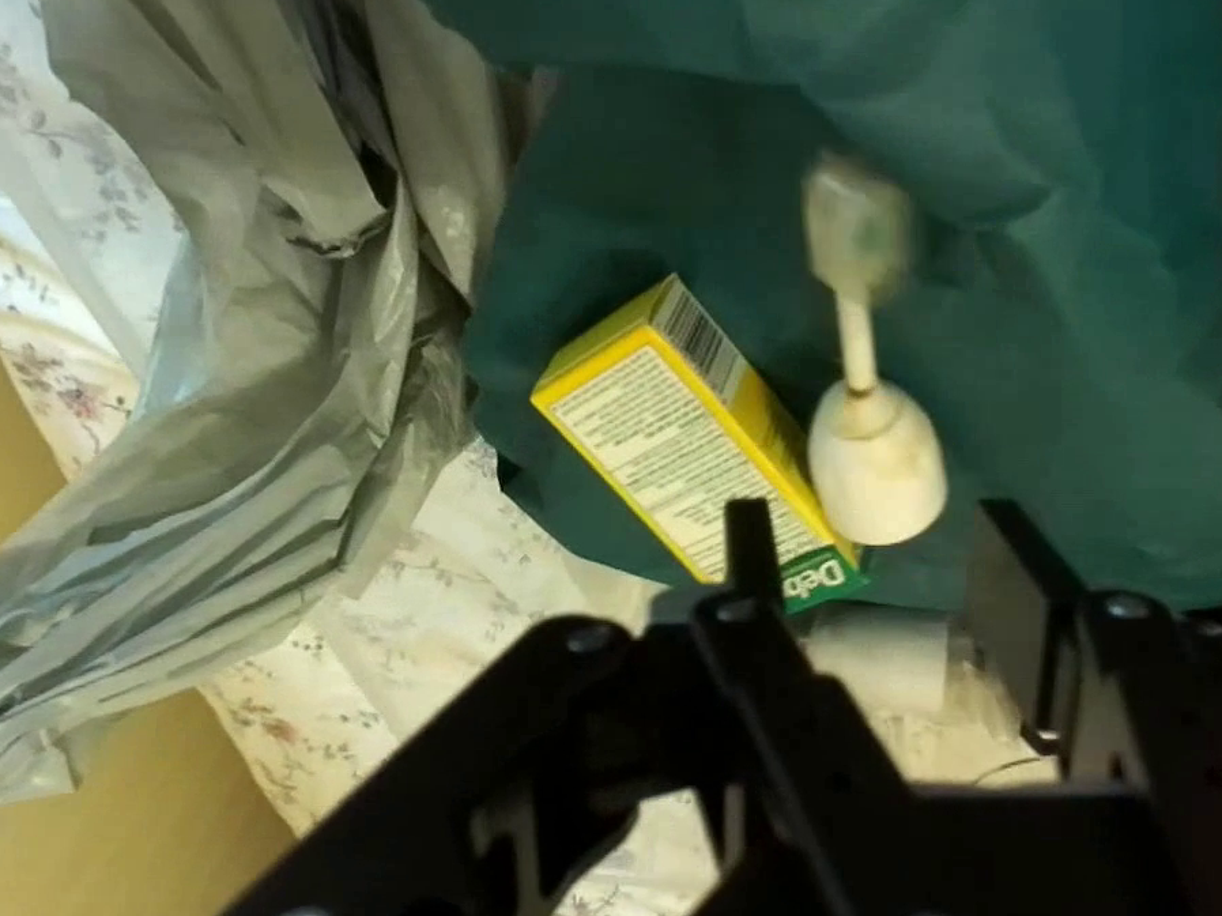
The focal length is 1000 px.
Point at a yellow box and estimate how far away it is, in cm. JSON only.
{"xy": [652, 395], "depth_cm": 26.8}
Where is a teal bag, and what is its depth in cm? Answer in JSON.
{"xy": [1021, 71], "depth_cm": 17.1}
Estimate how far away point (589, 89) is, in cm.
24.3
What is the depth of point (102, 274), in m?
0.543
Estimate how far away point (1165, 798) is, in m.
0.087
